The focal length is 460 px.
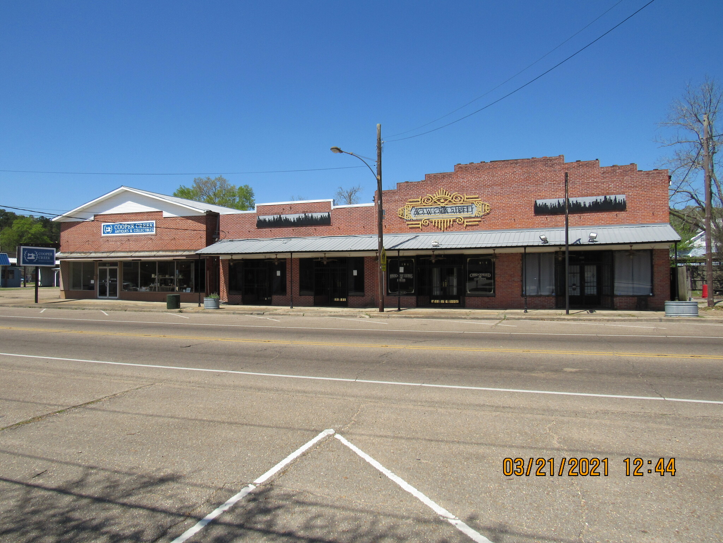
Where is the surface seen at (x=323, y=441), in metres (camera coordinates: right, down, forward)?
(-0.43, 1.90, 5.13)

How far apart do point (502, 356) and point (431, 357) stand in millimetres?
1537

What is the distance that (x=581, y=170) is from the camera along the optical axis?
2100 cm

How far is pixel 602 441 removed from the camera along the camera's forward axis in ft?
16.4

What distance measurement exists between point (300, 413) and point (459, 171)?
19.1 metres

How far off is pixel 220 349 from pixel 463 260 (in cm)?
1432

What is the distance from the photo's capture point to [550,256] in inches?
848

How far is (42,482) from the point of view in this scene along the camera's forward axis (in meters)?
4.29

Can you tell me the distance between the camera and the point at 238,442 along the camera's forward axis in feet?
17.0

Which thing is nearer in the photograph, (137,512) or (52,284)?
(137,512)

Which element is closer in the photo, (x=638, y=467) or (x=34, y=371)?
(x=638, y=467)

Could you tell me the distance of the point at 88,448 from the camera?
509cm

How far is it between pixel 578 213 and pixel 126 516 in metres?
21.7

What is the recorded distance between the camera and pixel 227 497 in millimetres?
3887

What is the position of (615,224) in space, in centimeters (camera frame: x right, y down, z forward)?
(1140, -210, 2058)

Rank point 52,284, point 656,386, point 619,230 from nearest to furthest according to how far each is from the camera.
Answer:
point 656,386 → point 619,230 → point 52,284

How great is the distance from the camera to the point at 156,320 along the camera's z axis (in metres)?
19.8

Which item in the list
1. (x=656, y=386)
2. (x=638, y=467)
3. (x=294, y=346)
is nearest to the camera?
(x=638, y=467)

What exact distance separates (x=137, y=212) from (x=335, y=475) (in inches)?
1215

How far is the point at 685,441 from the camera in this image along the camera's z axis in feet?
16.3

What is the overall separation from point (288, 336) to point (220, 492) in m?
10.0

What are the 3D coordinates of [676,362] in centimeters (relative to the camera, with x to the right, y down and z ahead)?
(624, 179, 907)

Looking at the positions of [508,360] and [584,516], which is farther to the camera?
[508,360]
